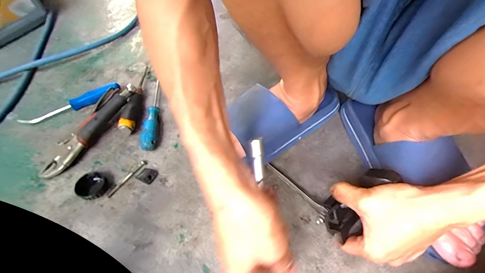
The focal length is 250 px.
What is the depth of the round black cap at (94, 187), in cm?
39.8
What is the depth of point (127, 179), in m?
0.410
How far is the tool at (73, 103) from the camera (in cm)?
50.7
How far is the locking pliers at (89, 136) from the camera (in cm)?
46.2
